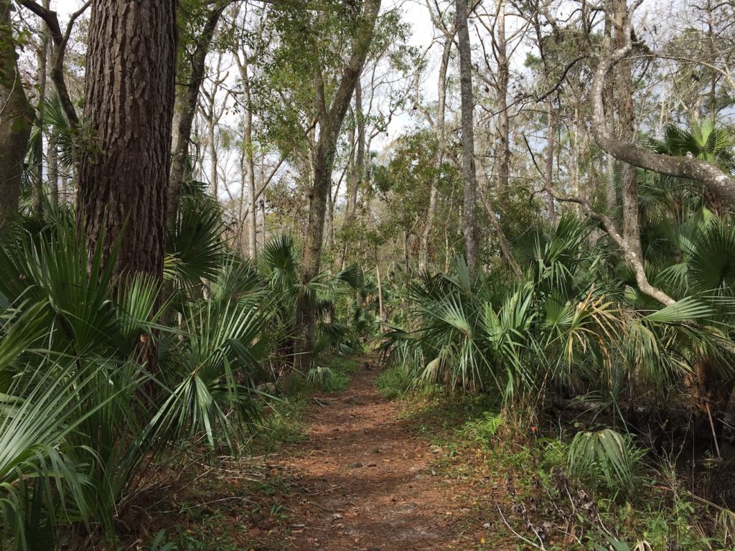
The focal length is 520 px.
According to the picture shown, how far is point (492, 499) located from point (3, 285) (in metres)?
4.08

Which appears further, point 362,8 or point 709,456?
point 362,8

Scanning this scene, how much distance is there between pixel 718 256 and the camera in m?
6.00

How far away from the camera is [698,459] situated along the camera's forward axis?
6.87m

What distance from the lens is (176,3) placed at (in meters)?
4.23

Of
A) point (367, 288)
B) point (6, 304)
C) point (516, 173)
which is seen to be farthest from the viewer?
point (516, 173)

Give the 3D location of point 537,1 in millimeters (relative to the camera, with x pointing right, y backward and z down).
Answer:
(3952, -12031, -6375)

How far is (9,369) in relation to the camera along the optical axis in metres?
2.43

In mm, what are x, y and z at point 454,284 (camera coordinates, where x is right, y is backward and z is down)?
(1153, -6832, 119)

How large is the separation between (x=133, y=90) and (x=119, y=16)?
1.86 feet

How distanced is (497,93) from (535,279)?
1466 cm

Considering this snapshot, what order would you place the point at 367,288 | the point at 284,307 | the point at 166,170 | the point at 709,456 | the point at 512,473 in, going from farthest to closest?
the point at 367,288 → the point at 284,307 → the point at 709,456 → the point at 512,473 → the point at 166,170

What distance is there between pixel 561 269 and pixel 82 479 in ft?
16.9

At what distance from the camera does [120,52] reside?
12.8ft

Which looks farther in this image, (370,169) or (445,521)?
(370,169)

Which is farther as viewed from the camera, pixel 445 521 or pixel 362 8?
pixel 362 8

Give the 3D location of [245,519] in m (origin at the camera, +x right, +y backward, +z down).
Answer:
(-0.93, -3.94, 1.86)

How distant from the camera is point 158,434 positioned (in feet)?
10.6

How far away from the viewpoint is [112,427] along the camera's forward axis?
9.33 feet

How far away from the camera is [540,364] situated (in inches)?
217

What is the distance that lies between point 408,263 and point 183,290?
12931 mm

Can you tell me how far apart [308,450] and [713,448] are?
547 centimetres

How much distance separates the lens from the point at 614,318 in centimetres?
460
